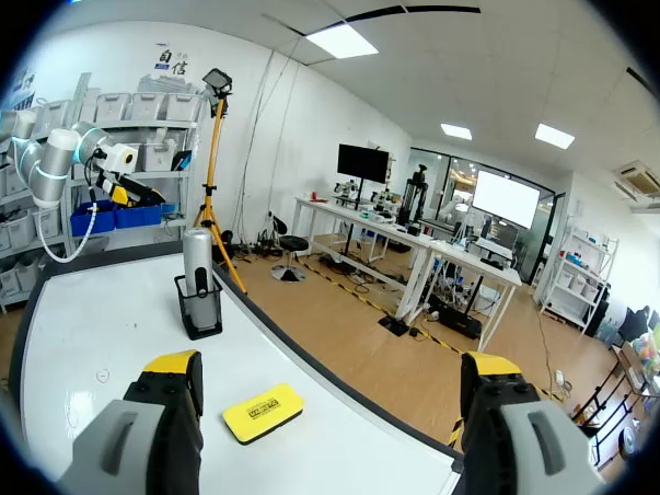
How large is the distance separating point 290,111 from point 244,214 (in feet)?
4.913

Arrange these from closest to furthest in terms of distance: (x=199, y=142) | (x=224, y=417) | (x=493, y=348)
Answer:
(x=224, y=417) < (x=493, y=348) < (x=199, y=142)

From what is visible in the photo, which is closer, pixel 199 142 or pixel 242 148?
pixel 199 142

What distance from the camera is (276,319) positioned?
5.424 ft

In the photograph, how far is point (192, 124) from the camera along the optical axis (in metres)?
1.404

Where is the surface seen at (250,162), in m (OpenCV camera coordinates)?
(-0.957, -1.024, 2.525)

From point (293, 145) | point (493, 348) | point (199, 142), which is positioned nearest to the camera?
point (493, 348)

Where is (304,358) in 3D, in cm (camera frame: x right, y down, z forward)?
(-4.6, 20.0, 38.1)

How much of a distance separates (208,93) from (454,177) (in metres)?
5.482

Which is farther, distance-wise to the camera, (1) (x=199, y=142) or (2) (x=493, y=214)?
(1) (x=199, y=142)

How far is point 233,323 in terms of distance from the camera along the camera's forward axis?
0.422 meters

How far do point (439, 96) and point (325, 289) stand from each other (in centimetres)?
312.9

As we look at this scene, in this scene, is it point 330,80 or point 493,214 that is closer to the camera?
point 493,214

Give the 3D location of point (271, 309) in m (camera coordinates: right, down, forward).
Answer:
(-0.467, 0.493, 1.763)

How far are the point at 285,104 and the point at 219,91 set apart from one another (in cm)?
140.1

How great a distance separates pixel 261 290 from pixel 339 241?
2.071m

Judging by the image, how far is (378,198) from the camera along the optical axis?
2828mm

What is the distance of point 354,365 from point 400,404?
40.5 centimetres

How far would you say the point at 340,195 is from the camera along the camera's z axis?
3.196 m

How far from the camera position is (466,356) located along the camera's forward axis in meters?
0.097

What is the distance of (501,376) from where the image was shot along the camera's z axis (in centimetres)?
6.8

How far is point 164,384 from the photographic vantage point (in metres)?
0.062

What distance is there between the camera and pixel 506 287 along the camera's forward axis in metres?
1.591
